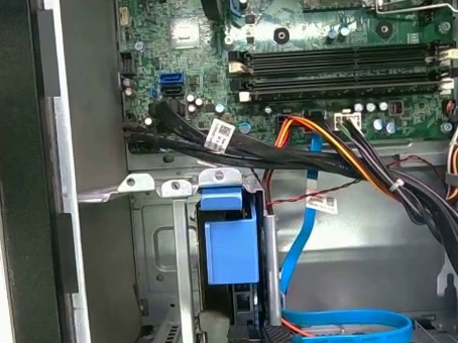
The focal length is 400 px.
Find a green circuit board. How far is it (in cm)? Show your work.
Pixel: (168, 36)
Edge pixels: (119, 42), (447, 42)
Size in the image = 447 − 119 = 328 px
Physical size ≈ 23.9 cm
Depth = focal length × physical size ÷ size in the image = 400 × 23.9 ÷ 328 = 29.1 cm
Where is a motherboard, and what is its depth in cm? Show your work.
Pixel: (254, 33)
Edge pixels: (119, 42), (452, 42)
Size in the image = 452 − 119 = 333 px
Physical size ≈ 24.1 cm
Depth = focal length × physical size ÷ size in the image = 400 × 24.1 ÷ 333 = 28.9 cm
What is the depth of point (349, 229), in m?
0.32
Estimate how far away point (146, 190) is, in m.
0.16
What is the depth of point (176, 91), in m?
0.29
